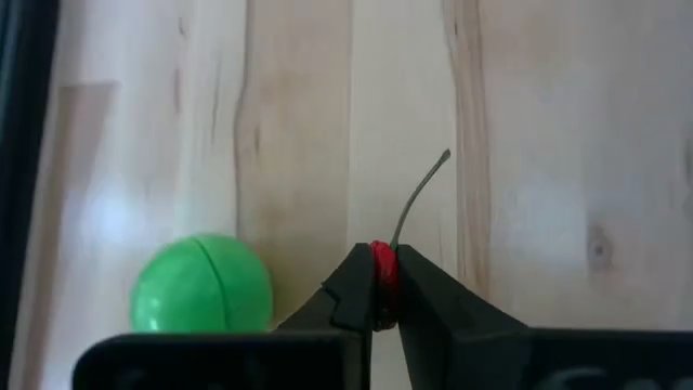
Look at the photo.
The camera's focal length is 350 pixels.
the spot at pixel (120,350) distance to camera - 3.5 cm
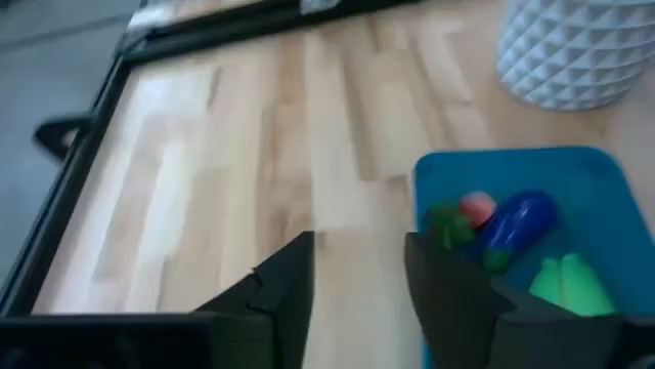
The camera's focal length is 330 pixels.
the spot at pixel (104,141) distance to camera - 42.5 cm
